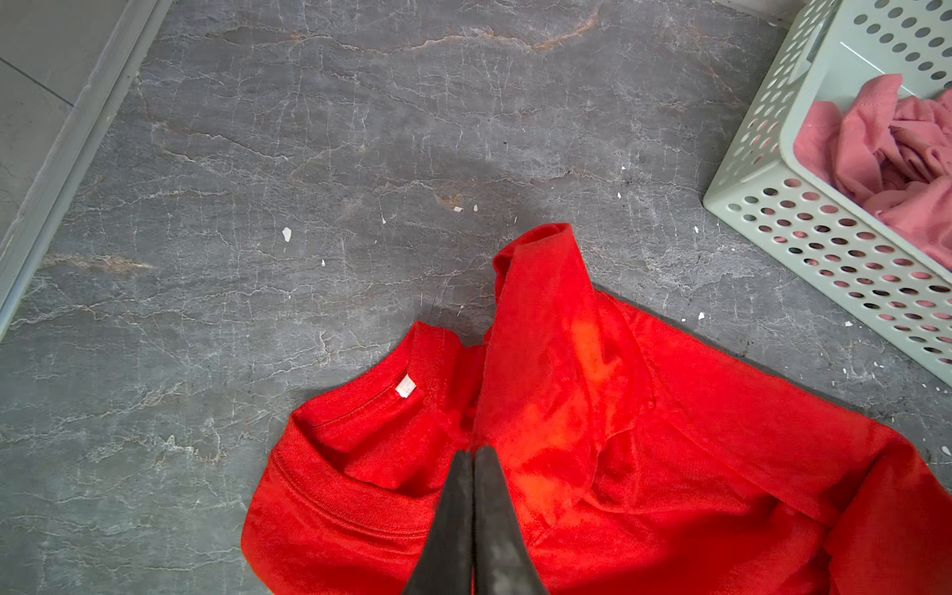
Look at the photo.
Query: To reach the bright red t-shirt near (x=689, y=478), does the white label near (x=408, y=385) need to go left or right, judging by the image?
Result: right
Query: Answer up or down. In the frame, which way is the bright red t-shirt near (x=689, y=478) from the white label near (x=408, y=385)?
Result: down
